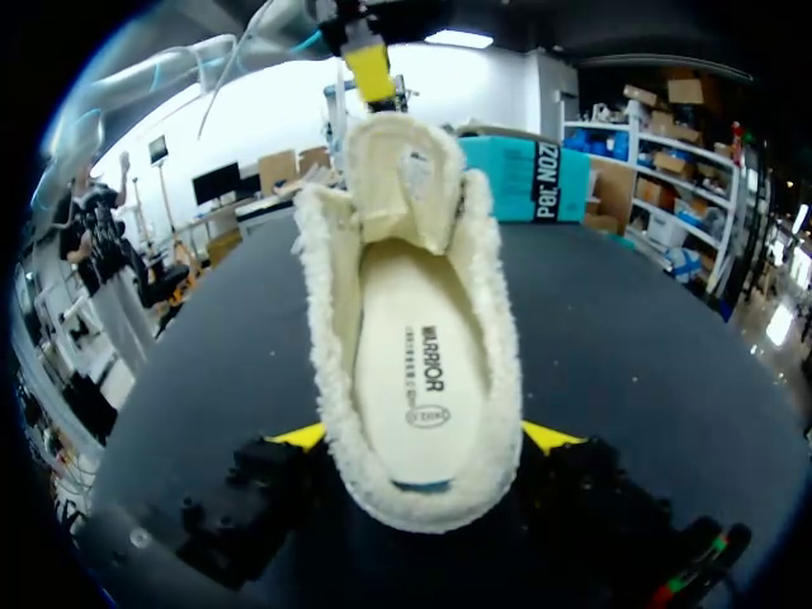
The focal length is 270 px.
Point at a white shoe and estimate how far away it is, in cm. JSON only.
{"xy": [452, 459], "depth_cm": 8.3}
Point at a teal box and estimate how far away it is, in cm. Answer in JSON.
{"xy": [539, 178], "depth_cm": 36.4}
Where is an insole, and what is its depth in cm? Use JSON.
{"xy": [412, 434], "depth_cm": 9.4}
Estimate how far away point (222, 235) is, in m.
2.310
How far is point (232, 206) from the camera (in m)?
1.988
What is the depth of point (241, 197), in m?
2.246
